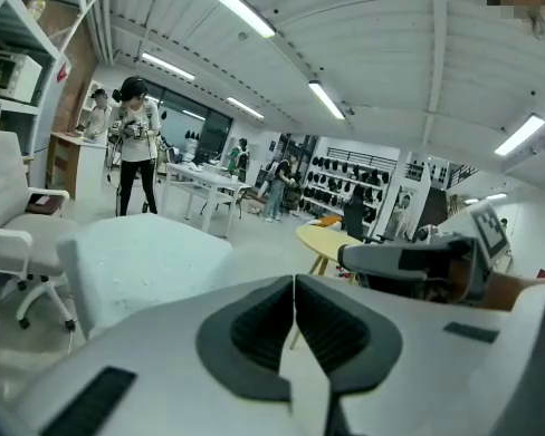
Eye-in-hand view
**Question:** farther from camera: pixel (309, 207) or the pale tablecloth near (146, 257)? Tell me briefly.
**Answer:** Pixel (309, 207) is more distant.

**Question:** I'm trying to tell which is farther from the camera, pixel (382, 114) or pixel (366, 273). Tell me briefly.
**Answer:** It's pixel (382, 114).

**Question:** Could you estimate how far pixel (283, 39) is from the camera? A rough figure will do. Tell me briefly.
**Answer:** It's roughly 154 cm from the lens.

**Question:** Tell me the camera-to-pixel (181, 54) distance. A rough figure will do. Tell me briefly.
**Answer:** I'd say 218 cm.

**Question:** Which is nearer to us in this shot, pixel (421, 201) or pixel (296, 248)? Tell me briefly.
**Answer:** Pretty sure it's pixel (296, 248).

